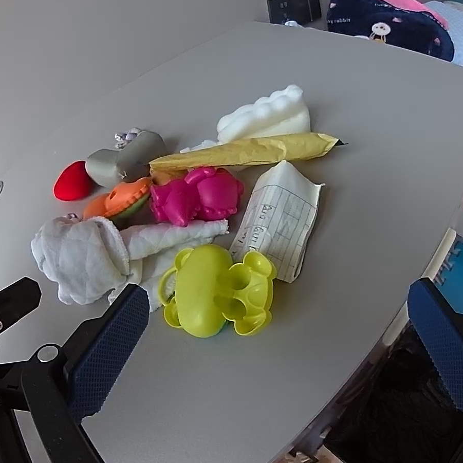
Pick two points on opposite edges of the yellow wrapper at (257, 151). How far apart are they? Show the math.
True size ≈ 14.4 cm
Edges: (150, 162), (337, 143)
Size in the image = sqrt((337 - 150)^2 + (162 - 143)^2) = 188 px
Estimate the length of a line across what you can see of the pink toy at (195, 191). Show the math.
True size ≈ 3.4 cm
Edges: (192, 171), (201, 220)
Size in the image = sqrt((201 - 192)^2 + (220 - 171)^2) = 50 px
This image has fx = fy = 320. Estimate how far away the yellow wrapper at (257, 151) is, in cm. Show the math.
Distance from the camera = focal length * true size / size in the image = 320 * 14.4 / 188 = 24.5 cm
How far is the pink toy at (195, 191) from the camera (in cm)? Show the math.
Distance from the camera = focal length * true size / size in the image = 320 * 3.4 / 50 = 21.8 cm
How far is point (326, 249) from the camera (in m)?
0.20
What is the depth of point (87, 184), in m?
0.27
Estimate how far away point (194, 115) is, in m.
0.34
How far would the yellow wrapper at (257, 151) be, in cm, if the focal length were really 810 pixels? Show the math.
Distance from the camera = focal length * true size / size in the image = 810 * 14.4 / 188 = 62.0 cm
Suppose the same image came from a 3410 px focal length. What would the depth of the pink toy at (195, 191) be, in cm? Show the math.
Distance from the camera = focal length * true size / size in the image = 3410 * 3.4 / 50 = 231.9 cm
